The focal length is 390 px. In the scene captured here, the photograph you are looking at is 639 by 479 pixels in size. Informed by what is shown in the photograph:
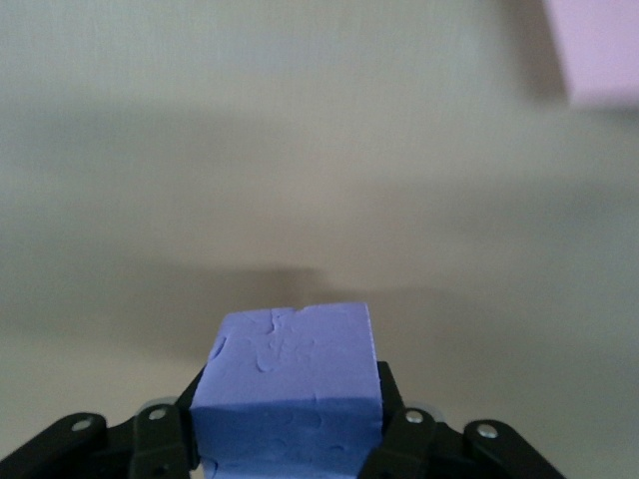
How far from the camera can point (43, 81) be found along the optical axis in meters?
0.185

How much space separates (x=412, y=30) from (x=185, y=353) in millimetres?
215

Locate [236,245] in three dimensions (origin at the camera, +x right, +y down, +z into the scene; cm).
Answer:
(-4.7, 0.1, 21.1)

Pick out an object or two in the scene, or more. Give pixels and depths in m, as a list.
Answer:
- purple block (288, 385): 0.115 m

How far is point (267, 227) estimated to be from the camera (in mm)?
207

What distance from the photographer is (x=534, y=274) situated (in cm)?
21.0

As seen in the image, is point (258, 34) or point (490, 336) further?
point (490, 336)

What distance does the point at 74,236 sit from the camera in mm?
213

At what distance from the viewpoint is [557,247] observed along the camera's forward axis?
0.671ft

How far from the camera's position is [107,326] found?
23.2cm

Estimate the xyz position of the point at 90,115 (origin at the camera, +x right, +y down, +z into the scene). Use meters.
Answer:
(-0.115, -0.064, 0.190)

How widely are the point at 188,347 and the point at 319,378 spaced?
0.145 metres

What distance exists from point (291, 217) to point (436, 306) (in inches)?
3.81

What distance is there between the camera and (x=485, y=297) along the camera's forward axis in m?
0.216

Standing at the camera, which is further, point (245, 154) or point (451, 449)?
point (245, 154)

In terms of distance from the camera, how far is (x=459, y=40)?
6.80 inches

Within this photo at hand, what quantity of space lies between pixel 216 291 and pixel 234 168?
0.237 feet

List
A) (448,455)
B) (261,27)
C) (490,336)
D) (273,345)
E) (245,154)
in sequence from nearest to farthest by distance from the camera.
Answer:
(448,455) < (273,345) < (261,27) < (245,154) < (490,336)
